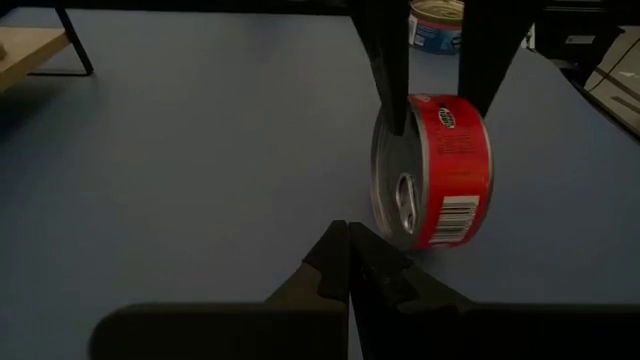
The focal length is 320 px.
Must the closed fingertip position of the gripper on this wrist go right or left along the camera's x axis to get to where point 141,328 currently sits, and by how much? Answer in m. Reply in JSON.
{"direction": "left", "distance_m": 0.030}

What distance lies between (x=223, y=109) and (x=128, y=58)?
0.538 ft

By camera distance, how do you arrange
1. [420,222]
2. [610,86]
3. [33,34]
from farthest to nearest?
[610,86] → [33,34] → [420,222]

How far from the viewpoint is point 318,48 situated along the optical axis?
39.8cm

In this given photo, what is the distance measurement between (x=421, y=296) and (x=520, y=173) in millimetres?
230

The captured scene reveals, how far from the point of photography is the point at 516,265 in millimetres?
188

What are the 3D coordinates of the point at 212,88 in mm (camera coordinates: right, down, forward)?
(-109, -94, 321)

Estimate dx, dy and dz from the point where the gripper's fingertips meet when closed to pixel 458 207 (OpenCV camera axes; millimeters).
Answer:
(49, -8, 31)

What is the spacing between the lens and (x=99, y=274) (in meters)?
0.175

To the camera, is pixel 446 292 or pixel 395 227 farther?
pixel 395 227

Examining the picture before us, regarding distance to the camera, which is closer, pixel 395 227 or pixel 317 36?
pixel 395 227

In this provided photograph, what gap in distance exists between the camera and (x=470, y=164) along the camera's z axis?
0.451 feet

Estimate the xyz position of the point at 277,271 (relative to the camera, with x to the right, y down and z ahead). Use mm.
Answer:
(-25, 49, 180)

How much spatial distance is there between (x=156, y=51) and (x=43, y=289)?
11.90 inches

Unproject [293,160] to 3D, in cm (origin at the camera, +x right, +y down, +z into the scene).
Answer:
(-2.2, -1.7, 24.8)

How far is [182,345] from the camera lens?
0.036 metres

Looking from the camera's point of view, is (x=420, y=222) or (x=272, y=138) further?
(x=272, y=138)

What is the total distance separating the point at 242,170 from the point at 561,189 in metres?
0.234

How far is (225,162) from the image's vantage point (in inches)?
9.57

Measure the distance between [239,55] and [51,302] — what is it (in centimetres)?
30.3

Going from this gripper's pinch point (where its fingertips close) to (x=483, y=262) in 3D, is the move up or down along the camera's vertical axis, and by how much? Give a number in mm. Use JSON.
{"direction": "down", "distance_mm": 27}

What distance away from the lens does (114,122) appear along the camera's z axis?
275mm

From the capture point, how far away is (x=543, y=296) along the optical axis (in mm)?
174

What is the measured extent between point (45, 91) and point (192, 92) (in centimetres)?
13.9

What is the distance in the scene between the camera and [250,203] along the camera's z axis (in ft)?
0.706

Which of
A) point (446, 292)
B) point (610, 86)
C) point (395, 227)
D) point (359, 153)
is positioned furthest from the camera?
point (610, 86)

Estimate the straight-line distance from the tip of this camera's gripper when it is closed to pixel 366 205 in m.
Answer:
0.109
